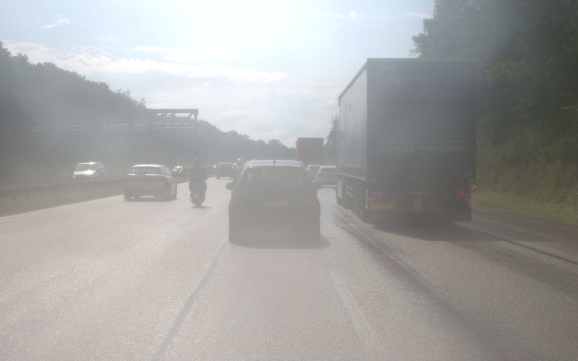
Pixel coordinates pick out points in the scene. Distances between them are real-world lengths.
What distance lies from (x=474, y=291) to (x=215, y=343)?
14.7 feet

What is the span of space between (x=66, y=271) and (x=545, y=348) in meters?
7.94

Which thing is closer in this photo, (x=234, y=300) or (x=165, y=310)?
(x=165, y=310)

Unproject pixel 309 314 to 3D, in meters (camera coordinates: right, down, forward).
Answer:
(0.23, 1.41, 10.64)

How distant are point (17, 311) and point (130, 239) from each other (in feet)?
33.3

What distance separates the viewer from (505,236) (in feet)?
72.4

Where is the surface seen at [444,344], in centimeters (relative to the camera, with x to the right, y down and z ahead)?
(133, 141, 873)

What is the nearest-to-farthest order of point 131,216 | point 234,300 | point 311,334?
point 311,334 → point 234,300 → point 131,216

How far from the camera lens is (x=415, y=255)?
17.4 metres

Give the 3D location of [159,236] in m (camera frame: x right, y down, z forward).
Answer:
(-2.68, 1.23, 21.65)

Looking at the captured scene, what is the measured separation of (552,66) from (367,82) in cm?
2187

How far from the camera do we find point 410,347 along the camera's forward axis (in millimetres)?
8595

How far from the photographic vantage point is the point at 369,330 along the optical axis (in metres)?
9.51

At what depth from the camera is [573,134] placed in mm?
50166

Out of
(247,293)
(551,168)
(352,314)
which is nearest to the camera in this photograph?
(352,314)

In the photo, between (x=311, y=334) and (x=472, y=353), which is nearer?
(x=472, y=353)

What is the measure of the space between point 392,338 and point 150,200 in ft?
107

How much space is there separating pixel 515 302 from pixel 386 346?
10.5 feet

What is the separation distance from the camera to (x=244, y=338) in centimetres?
904

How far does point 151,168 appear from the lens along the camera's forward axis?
4087 cm

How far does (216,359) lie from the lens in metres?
8.22

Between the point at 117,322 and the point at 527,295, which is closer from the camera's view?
the point at 117,322

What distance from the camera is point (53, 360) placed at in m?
7.95
